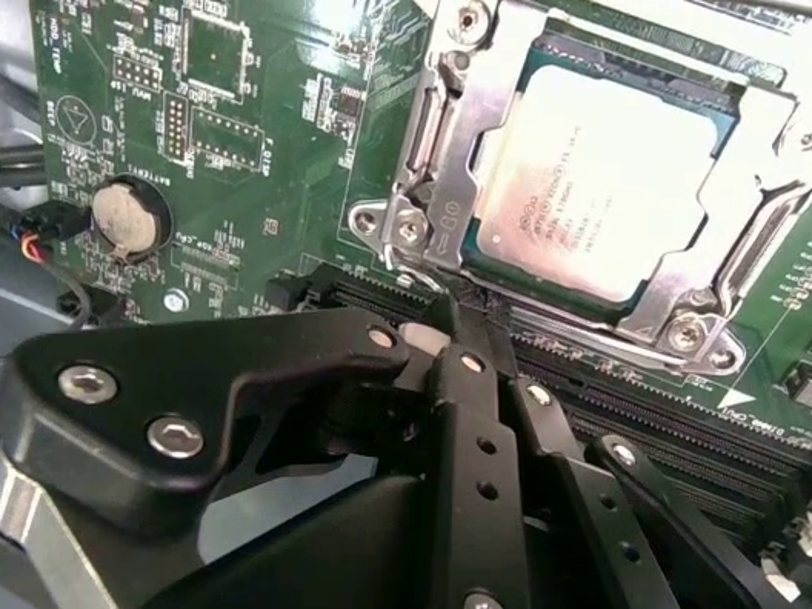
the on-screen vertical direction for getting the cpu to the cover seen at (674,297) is down
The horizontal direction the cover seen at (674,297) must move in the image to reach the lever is left.
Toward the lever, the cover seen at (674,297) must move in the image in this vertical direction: up.
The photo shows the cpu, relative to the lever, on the right.
